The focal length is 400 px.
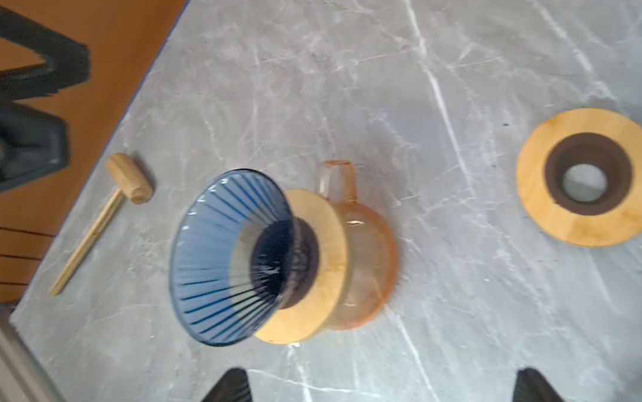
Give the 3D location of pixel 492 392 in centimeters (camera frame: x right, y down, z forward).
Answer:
(13.0, 13.4, 29.7)

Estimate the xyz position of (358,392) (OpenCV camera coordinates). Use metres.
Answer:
(0.035, 0.148, 0.351)

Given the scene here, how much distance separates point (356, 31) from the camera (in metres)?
0.438

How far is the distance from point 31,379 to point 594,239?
2.091 ft

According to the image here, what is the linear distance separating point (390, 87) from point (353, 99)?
43 mm

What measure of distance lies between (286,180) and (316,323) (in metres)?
0.196

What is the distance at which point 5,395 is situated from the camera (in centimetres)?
58.3

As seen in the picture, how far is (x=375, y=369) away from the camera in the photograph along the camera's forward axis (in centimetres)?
34.8

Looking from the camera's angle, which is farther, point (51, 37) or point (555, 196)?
point (555, 196)

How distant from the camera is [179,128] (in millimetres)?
545

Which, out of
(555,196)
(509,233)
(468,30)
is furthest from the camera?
(468,30)

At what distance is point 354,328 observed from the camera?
359 mm

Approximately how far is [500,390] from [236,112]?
39.1cm

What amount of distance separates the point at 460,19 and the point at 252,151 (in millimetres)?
266

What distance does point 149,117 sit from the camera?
1.911ft

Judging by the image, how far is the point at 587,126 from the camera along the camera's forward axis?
27.1cm

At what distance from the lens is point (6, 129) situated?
0.120 m

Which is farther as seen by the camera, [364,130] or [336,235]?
[364,130]

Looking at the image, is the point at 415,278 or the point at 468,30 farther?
the point at 468,30

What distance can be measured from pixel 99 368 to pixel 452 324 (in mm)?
404

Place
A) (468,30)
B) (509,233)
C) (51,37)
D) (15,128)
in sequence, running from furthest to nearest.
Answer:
1. (468,30)
2. (509,233)
3. (51,37)
4. (15,128)

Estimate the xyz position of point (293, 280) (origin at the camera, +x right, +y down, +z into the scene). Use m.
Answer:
(-0.015, 0.044, 0.255)

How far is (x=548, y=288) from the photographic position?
0.947ft
